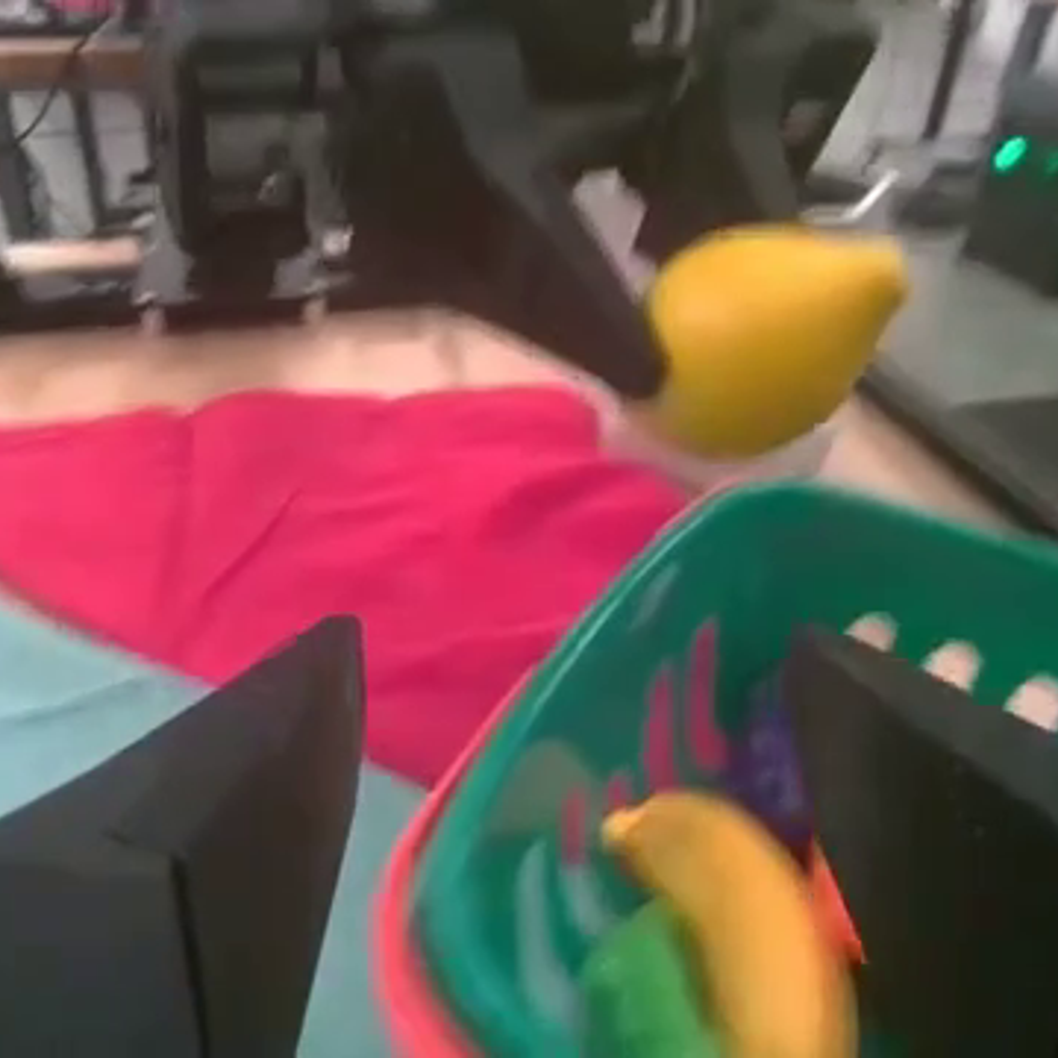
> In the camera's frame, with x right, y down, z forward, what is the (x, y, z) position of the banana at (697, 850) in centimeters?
(6.0, 9.1, 26.3)
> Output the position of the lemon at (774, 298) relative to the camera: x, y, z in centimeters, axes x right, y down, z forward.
(5.4, -4.1, 17.5)
